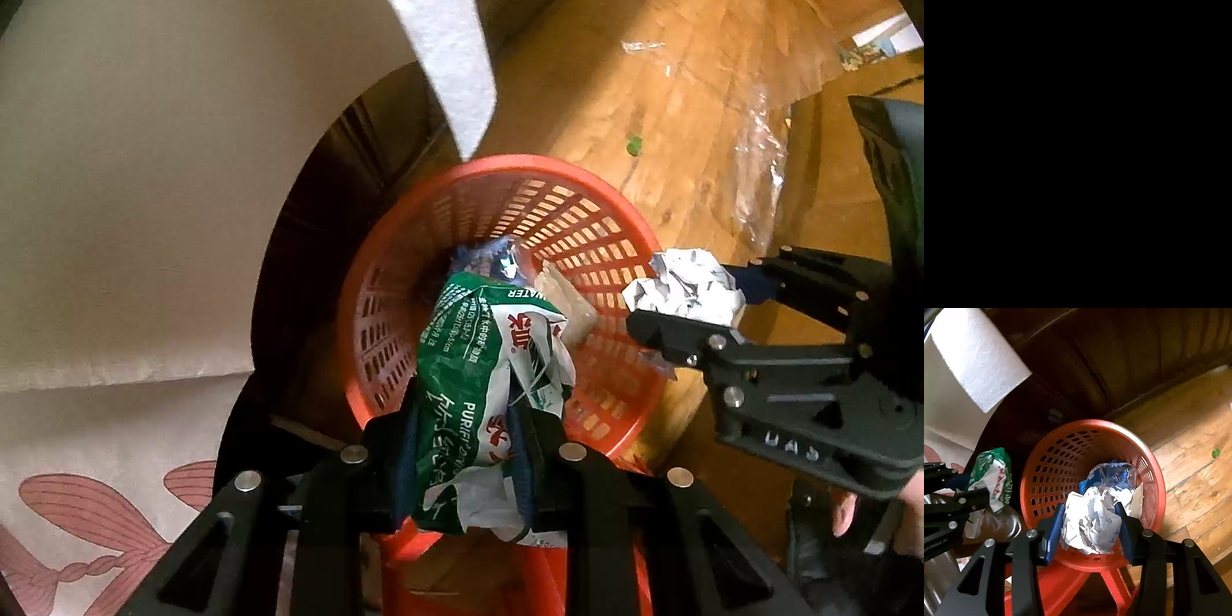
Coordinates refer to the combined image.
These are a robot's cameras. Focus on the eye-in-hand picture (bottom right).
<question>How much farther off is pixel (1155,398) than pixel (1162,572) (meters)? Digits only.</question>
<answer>0.374</answer>
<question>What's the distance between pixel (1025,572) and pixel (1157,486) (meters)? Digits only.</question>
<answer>0.187</answer>
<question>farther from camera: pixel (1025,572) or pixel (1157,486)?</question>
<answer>pixel (1157,486)</answer>
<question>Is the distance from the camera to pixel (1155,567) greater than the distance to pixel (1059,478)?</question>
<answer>no</answer>
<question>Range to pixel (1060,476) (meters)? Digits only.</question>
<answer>0.357</answer>
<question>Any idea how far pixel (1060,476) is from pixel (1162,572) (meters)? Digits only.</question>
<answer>0.326</answer>
